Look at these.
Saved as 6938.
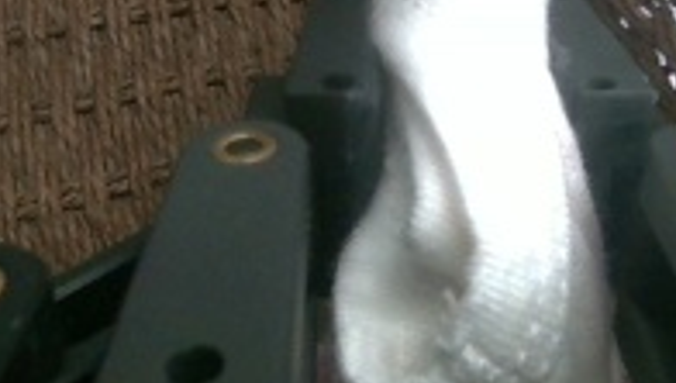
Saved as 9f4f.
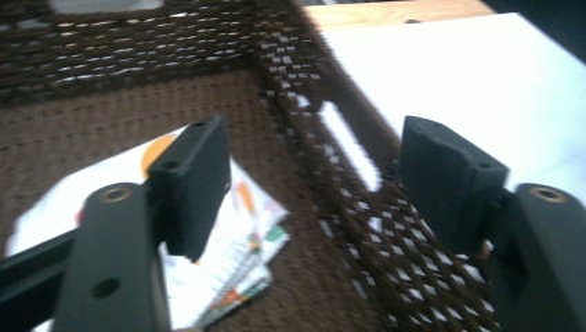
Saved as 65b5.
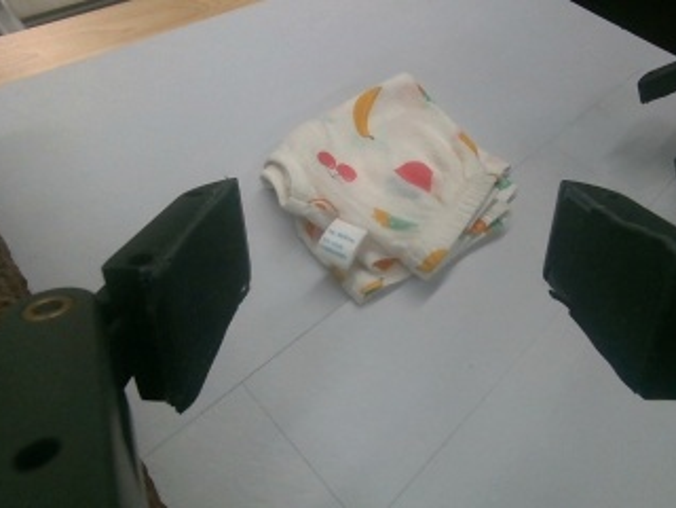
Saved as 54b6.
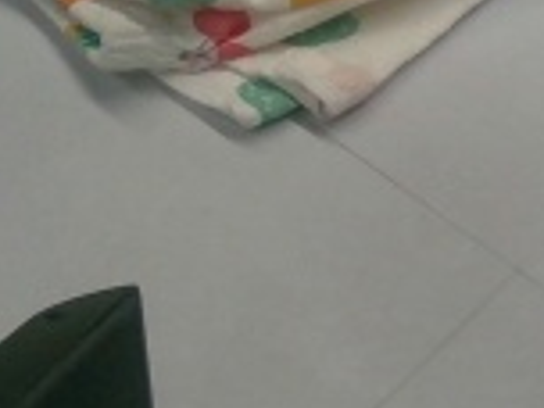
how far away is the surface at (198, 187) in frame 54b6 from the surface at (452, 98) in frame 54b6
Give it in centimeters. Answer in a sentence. The vector from the surface at (452, 98) in frame 54b6 to the surface at (198, 187) in frame 54b6 has a length of 7.1 centimetres.
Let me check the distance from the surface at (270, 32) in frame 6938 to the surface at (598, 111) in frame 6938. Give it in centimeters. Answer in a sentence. Between the surface at (270, 32) in frame 6938 and the surface at (598, 111) in frame 6938, the distance is 15.1 centimetres.
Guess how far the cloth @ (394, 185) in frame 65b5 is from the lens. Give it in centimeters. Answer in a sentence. The z-distance from the camera to the cloth @ (394, 185) in frame 65b5 is 30.6 centimetres.
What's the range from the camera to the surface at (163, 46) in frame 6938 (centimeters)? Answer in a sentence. By my estimate, the surface at (163, 46) in frame 6938 is 21.6 centimetres from the camera.
